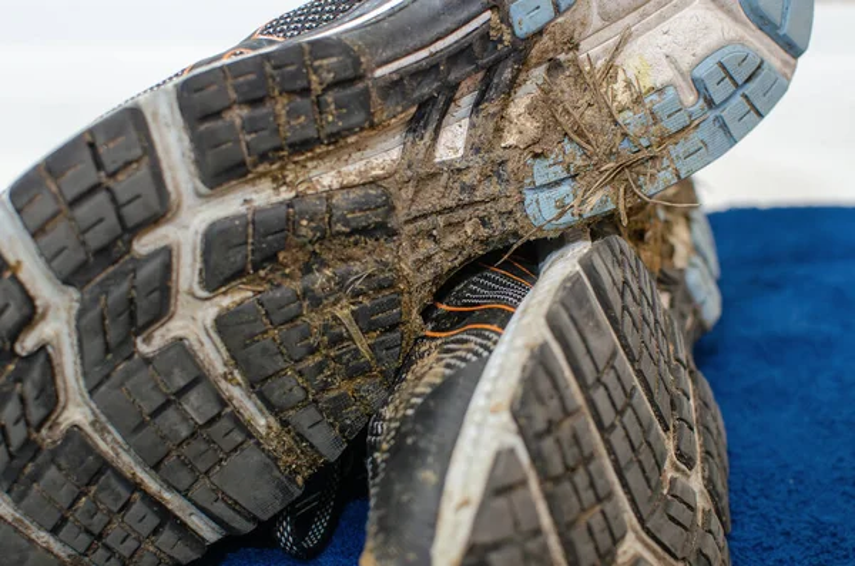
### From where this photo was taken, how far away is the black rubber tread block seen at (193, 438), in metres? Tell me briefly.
Approximately 0.328 m.

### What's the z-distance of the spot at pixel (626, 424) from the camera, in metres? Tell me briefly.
0.312 m or so.

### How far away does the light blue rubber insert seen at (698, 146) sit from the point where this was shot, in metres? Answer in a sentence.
The depth is 0.357 m.

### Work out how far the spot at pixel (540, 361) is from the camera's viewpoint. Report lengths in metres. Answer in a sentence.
The camera is 0.293 m from the spot at pixel (540, 361).

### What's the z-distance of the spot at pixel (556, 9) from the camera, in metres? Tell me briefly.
Depth: 0.342 m.

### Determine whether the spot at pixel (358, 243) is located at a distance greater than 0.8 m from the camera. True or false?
false

